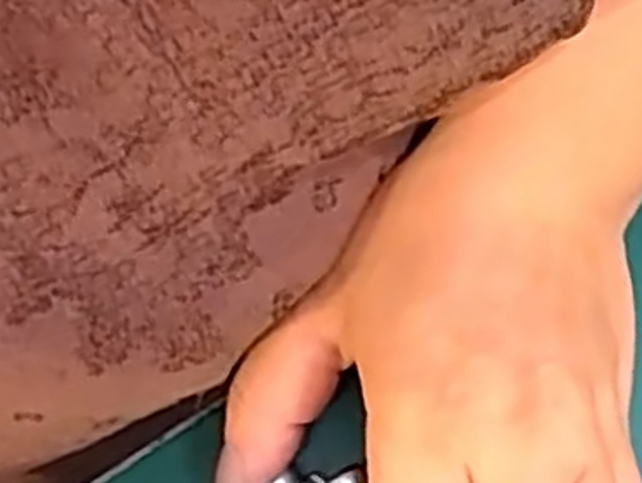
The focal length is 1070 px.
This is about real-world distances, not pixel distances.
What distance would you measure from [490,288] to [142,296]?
0.07 metres

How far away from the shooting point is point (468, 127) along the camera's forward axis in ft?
0.80

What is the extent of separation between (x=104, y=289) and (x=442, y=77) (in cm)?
7.7

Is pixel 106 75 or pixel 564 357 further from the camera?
pixel 564 357

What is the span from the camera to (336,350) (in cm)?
25.7

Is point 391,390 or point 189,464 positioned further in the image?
point 189,464

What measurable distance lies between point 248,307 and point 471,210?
0.05 meters

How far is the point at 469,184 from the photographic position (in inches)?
9.40

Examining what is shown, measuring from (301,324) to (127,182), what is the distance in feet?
0.25

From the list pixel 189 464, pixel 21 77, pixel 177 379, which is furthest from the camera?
pixel 189 464

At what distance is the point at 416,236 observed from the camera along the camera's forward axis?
0.24 m

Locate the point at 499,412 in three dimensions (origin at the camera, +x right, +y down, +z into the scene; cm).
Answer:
(3.7, 3.6, 22.3)

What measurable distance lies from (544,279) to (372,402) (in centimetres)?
4.7

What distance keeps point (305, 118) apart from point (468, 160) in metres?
0.05

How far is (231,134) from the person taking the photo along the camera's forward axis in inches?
7.65

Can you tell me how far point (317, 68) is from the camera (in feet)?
0.64

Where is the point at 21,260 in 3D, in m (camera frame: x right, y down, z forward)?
(-0.051, 0.003, 0.190)

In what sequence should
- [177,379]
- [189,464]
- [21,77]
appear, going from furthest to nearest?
[189,464] → [177,379] → [21,77]

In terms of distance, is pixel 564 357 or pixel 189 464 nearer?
pixel 564 357

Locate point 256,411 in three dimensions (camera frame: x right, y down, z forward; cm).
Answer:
(-1.5, 4.0, 25.8)

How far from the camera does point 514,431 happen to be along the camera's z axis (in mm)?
223

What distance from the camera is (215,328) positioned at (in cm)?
22.2

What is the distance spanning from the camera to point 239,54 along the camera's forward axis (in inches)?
7.24
